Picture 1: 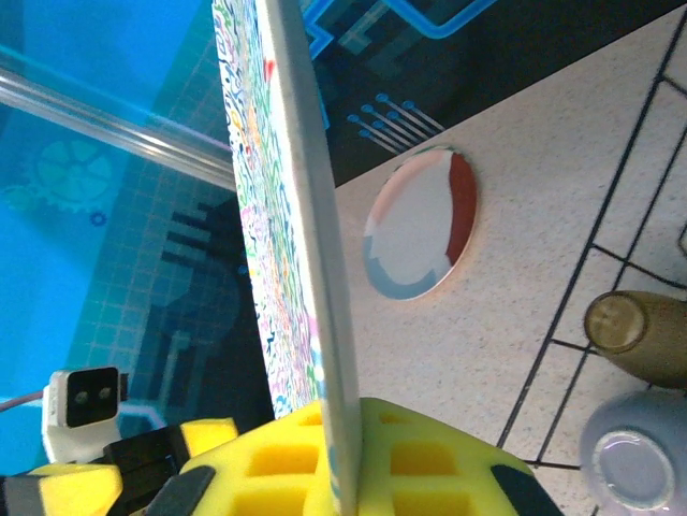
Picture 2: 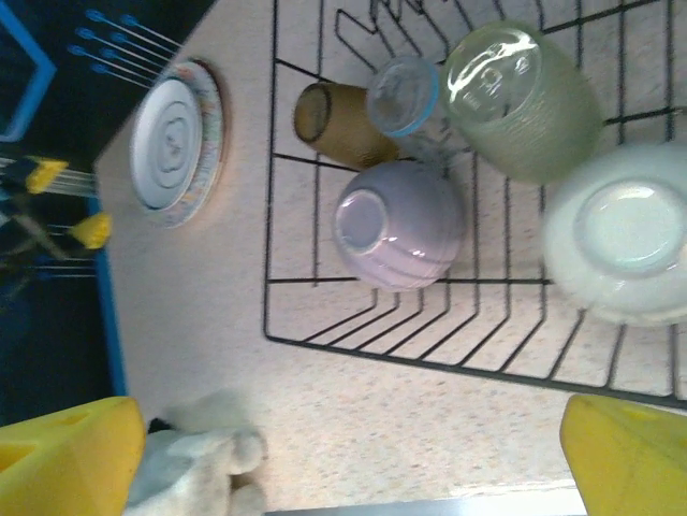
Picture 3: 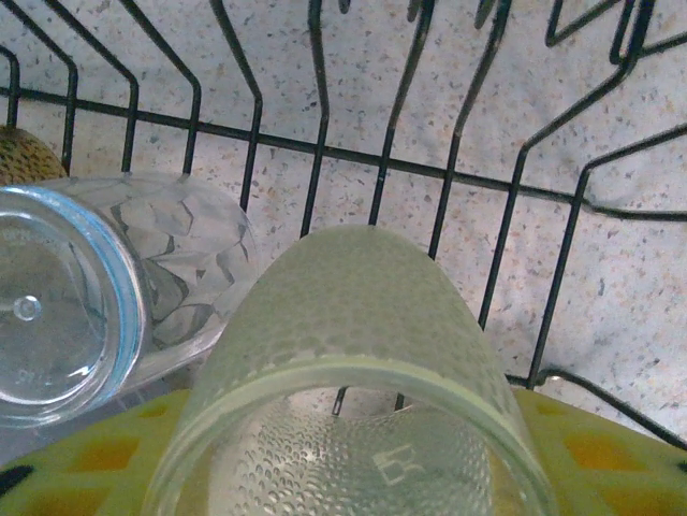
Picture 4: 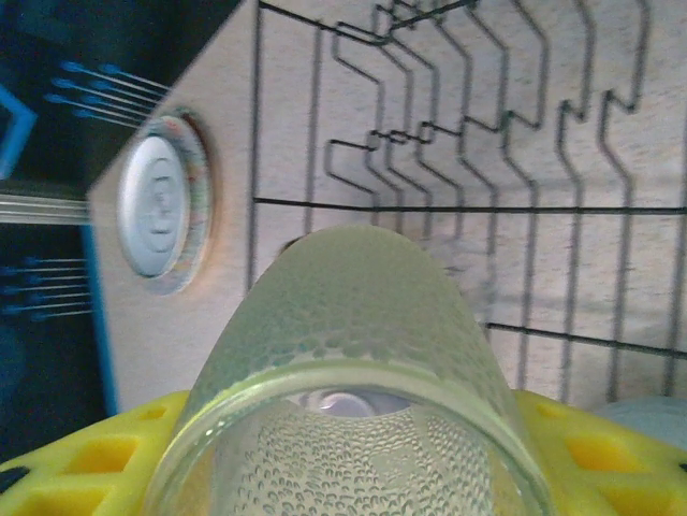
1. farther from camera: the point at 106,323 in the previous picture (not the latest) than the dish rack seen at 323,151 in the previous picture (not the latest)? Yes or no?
no
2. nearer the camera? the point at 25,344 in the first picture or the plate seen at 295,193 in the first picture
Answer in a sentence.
The nearer to the camera, of the point at 25,344 in the first picture and the plate seen at 295,193 in the first picture, is the plate seen at 295,193 in the first picture.
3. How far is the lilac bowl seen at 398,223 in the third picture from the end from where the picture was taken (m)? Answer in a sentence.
The distance between the lens and the lilac bowl seen at 398,223 in the third picture from the end is 0.314 m.
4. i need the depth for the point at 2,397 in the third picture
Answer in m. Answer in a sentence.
The point at 2,397 in the third picture lies at roughly 0.097 m from the camera.
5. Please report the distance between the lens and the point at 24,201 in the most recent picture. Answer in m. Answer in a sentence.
Judging by eye, the point at 24,201 in the most recent picture is 0.800 m from the camera.
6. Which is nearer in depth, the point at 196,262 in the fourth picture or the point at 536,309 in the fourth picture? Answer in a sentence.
From the camera's viewpoint, the closer of the point at 196,262 in the fourth picture and the point at 536,309 in the fourth picture is the point at 536,309 in the fourth picture.
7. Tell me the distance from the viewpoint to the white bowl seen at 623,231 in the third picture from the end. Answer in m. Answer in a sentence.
The camera sees the white bowl seen at 623,231 in the third picture from the end at a depth of 0.220 m.
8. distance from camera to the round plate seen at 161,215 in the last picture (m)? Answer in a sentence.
The estimated depth of the round plate seen at 161,215 in the last picture from the camera is 0.606 m.
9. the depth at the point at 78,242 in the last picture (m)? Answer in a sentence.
The estimated depth of the point at 78,242 in the last picture from the camera is 0.879 m.
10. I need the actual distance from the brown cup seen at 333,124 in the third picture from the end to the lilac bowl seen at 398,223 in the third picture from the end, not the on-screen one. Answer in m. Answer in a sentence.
A string stretched from the brown cup seen at 333,124 in the third picture from the end to the lilac bowl seen at 398,223 in the third picture from the end would measure 0.100 m.
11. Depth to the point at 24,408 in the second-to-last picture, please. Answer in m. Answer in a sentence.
The distance between the camera and the point at 24,408 in the second-to-last picture comes out to 0.097 m.
